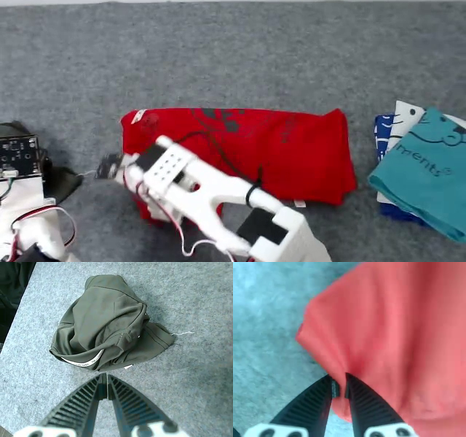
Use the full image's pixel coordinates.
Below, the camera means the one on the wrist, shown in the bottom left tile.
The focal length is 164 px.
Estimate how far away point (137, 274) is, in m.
0.29
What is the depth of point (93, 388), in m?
0.11
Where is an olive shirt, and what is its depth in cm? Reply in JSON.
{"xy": [105, 324], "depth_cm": 19.8}
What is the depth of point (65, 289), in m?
0.35
